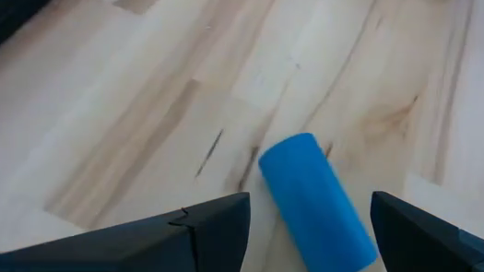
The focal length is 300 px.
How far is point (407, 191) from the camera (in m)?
0.15
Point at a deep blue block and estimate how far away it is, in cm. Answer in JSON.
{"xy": [317, 209], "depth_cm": 12.4}
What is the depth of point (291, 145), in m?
0.13
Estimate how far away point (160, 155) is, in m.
0.14
